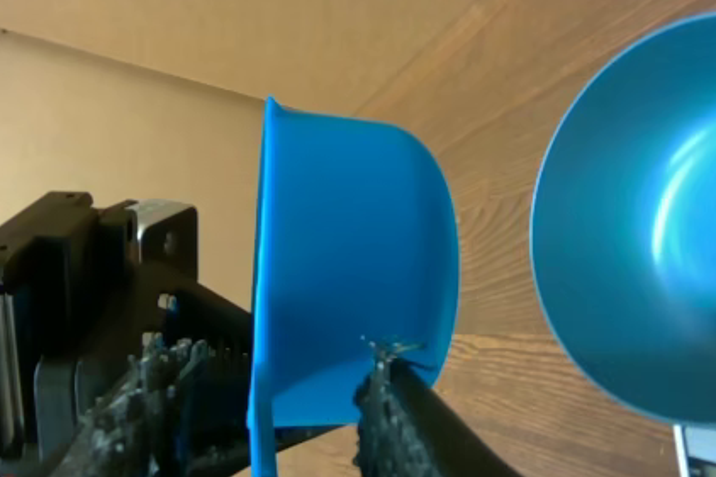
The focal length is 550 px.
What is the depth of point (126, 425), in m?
0.07
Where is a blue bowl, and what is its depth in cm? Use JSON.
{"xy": [682, 221], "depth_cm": 28.6}
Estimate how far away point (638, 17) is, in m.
0.40
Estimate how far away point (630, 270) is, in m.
0.29
